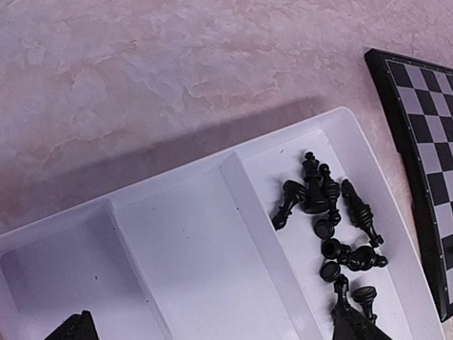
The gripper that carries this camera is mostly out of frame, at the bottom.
Input: How far forward must the end effector still travel before its fingertips draw level with the white tray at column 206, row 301, in cm? Reply in plain English.
Output: That'd be 8.0 cm.
Input: How distant is the small black pawn at column 364, row 294 from the gripper fingertips, in cm? Reply in plain English.
Output: I'd put it at 17.4 cm.
Input: what's the side-to-side gap from the fingers to the board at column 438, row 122
(Unit: cm) Reply in plain English.
Output: Probably 25.1 cm to the right.
